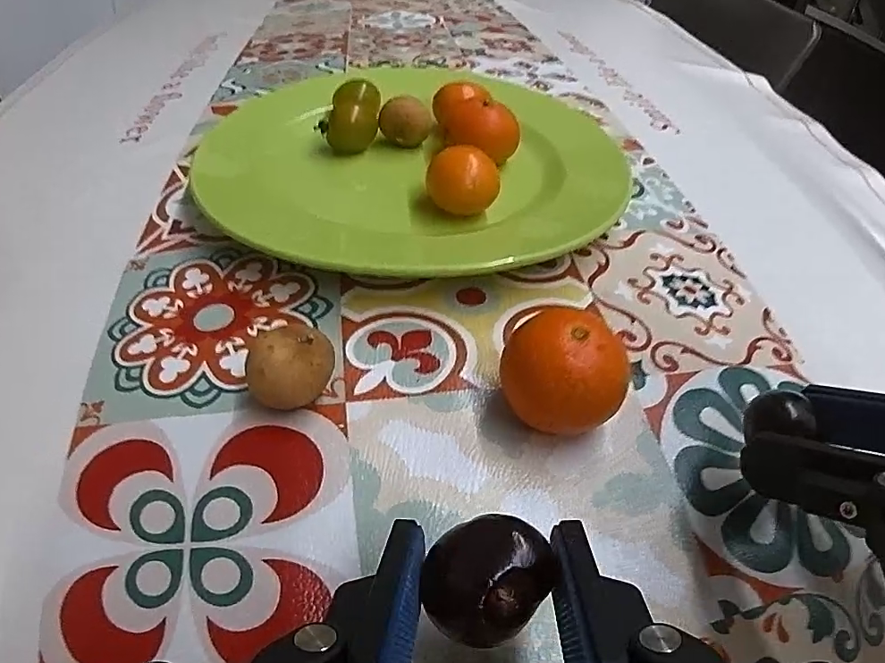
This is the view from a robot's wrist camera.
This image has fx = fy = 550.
In the camera view, which way is the green plate at (313,208) from the large orange at (565,371): left or right? Answer: Left.
Does the large orange at (565,371) have a width smaller than 2 centimeters? Reply YES or NO. Answer: NO.
Is the small brown round fruit at (289,368) to the left or right of the dark plum in the image? Answer: Left.
Does the small brown round fruit at (289,368) have to move farther from or closer to the camera to get to the green plate at (313,208)? Answer: Farther.
